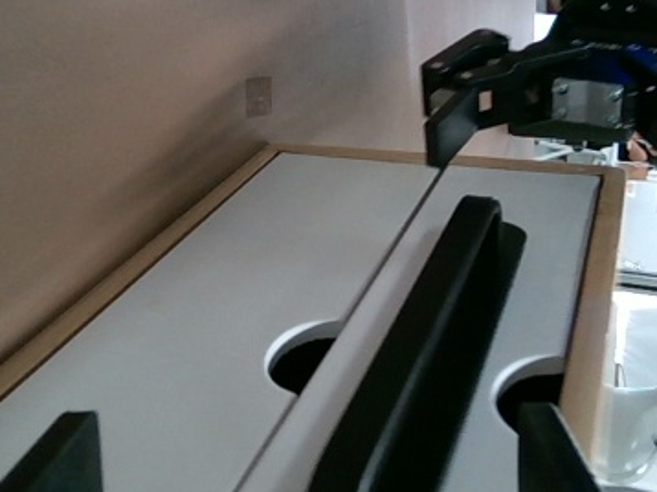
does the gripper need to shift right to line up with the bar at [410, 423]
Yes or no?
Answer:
Yes
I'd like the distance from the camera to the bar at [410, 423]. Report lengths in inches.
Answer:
8.0 inches
